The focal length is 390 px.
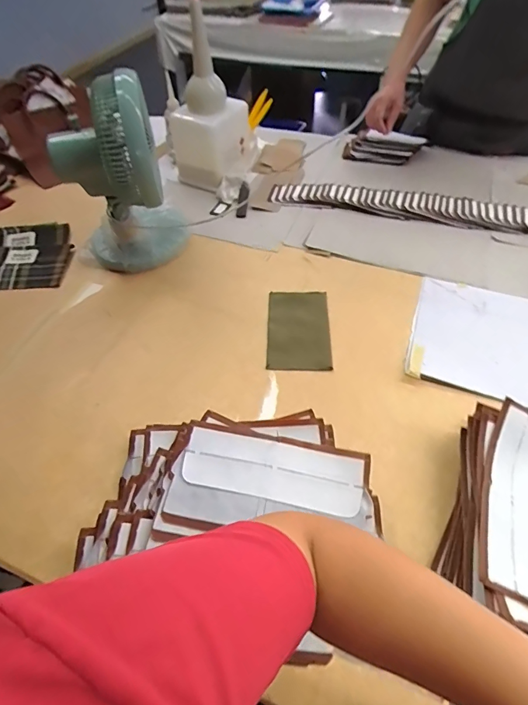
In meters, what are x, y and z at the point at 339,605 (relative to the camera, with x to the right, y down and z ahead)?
(0.051, 0.170, 0.266)

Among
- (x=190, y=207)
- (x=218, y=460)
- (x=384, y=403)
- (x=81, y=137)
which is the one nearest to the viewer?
(x=218, y=460)

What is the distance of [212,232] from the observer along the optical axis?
0.809 meters

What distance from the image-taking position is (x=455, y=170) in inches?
39.53

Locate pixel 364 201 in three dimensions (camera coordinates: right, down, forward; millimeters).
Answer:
(233, -348, 909)

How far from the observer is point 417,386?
61.7 centimetres

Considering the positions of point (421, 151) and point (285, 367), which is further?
point (421, 151)

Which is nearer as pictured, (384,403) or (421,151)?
(384,403)

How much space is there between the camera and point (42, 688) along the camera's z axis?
0.430ft

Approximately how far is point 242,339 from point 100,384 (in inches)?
9.60

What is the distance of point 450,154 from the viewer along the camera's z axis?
1052mm

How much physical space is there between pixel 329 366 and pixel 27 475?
1.604 feet

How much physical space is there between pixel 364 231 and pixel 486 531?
638 millimetres

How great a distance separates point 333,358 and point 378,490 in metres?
0.219

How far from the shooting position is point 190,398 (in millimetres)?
627

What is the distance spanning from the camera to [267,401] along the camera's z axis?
0.612m

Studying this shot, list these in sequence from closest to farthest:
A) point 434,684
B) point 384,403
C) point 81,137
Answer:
point 434,684 < point 384,403 < point 81,137

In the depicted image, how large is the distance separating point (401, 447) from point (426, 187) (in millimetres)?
693

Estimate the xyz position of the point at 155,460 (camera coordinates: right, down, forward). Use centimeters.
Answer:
(-13.5, 13.4, 49.0)

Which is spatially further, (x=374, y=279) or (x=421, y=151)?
(x=421, y=151)

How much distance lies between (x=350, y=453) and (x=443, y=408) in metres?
0.187

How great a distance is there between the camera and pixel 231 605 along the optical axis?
219 mm

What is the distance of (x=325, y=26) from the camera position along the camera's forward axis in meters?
1.866
